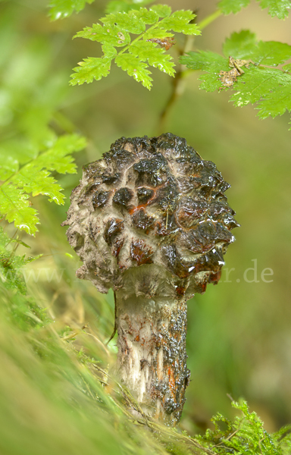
Tell me how far into the scene the serrated green leaf located at x=105, y=35 sits, measured from the camera. Answer in cm. Answer in JSON.
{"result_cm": 17.0}
Camera-to-compound leaf located at x=137, y=46 range? Answer in cm. Answer in JSON.
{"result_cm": 16.9}
How far off is the serrated green leaf located at x=105, y=35 from the mushroom stem located at x=154, y=353? Answer in cm. Answer in JSON.
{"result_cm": 13.1}
Please report the distance between the lens and the surface at x=176, y=279. Answer in cm. Answer in JSON.
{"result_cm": 16.3}
